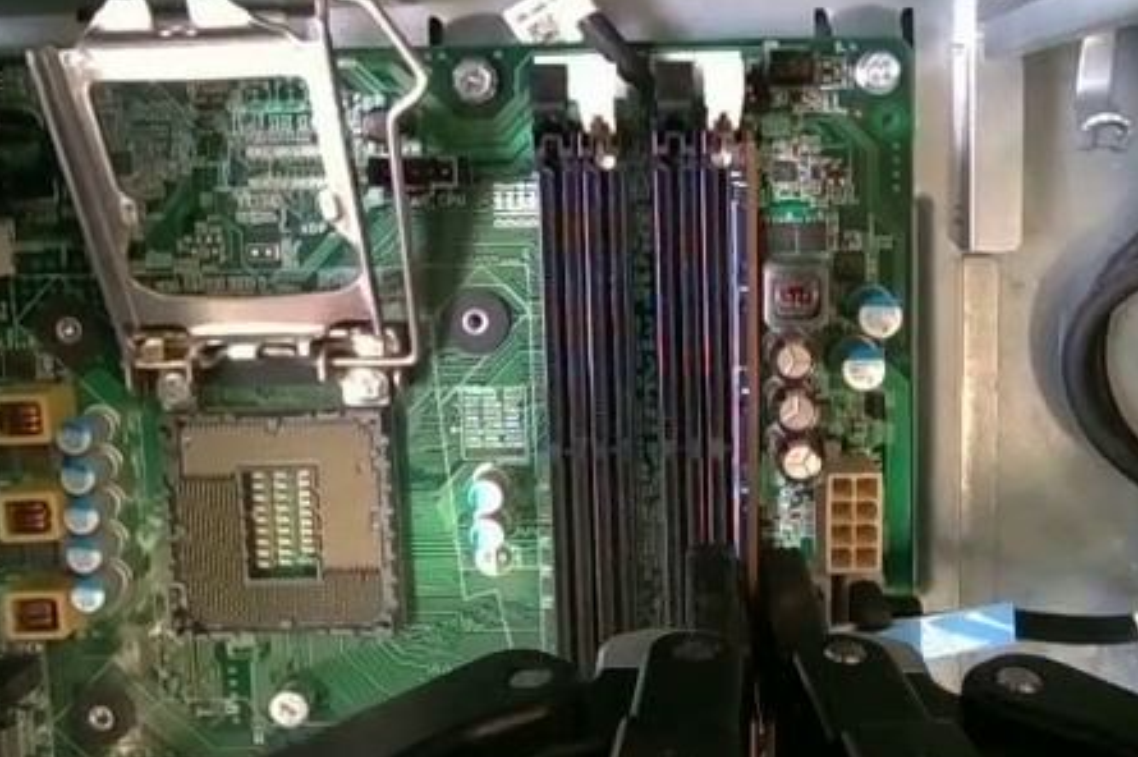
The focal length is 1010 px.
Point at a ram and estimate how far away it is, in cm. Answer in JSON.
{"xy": [735, 382], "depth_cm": 17.8}
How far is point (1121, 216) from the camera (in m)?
0.20
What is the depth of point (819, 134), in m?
0.18
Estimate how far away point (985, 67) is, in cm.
18.5
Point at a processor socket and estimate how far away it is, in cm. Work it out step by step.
Location: (282, 525)
Edge pixels: (175, 524), (393, 518)
Apparent size = √((393 - 175)² + (524 - 518)²) = 218 px
True size ≈ 4.0 cm
Distance from the camera = focal length × true size / apparent size = 1010 × 4.0 / 218 = 18.5 cm
